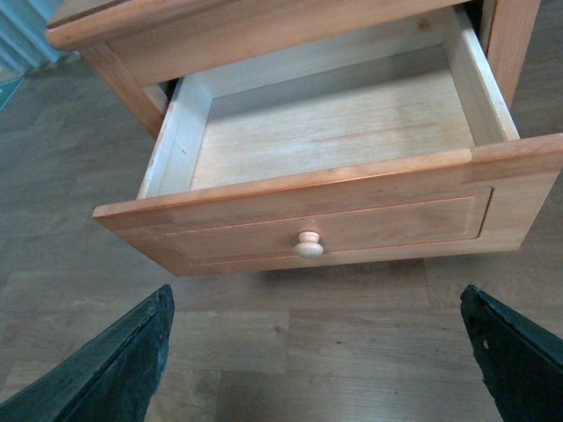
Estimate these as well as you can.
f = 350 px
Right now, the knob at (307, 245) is 20.4 centimetres from the gripper tips.
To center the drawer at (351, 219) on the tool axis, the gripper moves 4.9 centimetres to the right and 7.8 centimetres down.
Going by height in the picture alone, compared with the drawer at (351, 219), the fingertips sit lower.
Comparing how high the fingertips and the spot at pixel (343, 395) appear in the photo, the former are higher.
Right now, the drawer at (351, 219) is 19.7 centimetres from the gripper tips.
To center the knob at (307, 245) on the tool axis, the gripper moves 1.4 centimetres to the right and 10.5 centimetres down.
